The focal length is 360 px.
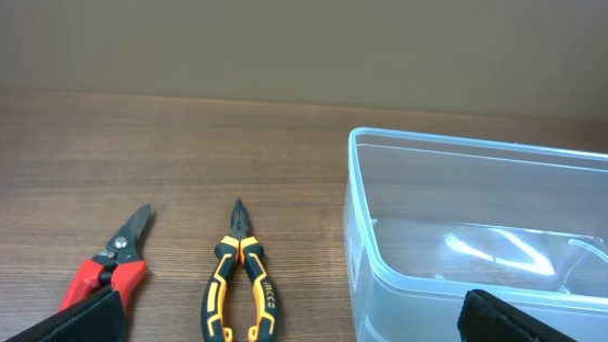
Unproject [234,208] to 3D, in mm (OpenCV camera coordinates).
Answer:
(-71, 39, 362)

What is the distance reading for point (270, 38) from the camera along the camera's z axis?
22.19 inches

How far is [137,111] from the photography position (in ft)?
1.766

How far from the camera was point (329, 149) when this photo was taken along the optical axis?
0.503m

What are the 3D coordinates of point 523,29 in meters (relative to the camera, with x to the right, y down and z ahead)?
(0.363, -0.235, 0.599)

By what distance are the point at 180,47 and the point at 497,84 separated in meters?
0.555

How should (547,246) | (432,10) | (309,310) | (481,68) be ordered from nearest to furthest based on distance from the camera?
(309,310) < (547,246) < (432,10) < (481,68)

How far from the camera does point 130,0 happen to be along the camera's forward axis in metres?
0.512

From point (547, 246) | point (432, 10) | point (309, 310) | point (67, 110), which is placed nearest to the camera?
point (309, 310)

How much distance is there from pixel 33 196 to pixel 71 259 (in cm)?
11.1

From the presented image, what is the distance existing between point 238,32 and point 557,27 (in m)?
0.528

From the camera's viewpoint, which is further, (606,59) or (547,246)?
(606,59)

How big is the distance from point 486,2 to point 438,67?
115 mm

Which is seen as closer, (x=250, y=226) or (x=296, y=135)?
(x=250, y=226)

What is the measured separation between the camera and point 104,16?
519mm

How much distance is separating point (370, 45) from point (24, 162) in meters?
0.510

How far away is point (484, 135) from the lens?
1.984 ft

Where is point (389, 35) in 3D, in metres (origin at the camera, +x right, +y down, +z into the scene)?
(0.137, -0.218, 0.582)

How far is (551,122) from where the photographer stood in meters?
0.687

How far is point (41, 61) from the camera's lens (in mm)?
544

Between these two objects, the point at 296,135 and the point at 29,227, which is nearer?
the point at 29,227

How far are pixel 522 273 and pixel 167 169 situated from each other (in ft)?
1.298

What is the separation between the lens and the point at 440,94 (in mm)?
651
